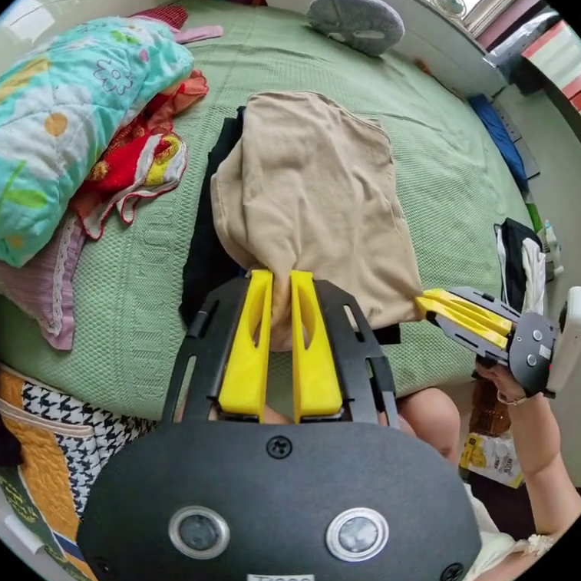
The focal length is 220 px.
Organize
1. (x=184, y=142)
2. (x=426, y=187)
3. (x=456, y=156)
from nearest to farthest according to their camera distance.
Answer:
(x=184, y=142)
(x=426, y=187)
(x=456, y=156)

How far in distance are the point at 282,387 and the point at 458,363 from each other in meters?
0.420

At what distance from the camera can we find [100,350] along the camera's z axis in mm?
222

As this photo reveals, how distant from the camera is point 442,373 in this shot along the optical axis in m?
0.389

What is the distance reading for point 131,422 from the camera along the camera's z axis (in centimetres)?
30.3

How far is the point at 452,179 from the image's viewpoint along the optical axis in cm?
48.4

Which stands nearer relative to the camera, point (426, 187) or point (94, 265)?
point (94, 265)

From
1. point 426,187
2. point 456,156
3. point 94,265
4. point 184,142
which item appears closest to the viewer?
point 94,265

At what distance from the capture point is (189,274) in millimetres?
258

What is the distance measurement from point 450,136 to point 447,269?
653 millimetres

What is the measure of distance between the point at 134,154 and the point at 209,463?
38.8cm

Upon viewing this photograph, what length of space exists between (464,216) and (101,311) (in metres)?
0.848

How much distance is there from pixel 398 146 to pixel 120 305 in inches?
26.89

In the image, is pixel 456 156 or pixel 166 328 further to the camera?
pixel 456 156

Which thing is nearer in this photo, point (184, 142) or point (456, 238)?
point (184, 142)

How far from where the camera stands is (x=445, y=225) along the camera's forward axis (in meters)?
0.444

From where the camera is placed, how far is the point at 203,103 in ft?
1.070

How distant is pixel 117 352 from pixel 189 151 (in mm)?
344

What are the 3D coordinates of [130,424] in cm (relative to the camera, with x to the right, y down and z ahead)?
(-30.5, 26.2, 29.5)

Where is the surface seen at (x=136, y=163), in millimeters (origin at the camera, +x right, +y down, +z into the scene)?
(-236, -192, 241)

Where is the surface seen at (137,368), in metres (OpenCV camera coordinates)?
(-0.210, 0.110, 0.241)

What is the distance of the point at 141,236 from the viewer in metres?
0.267

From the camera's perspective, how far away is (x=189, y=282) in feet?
0.832
